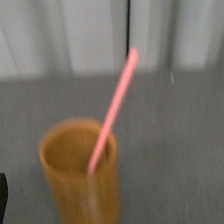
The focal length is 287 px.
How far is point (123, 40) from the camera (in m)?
0.613
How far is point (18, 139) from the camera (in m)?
0.453
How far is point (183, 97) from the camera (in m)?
0.499
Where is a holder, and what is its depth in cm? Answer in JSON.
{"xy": [83, 193], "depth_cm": 27.2}
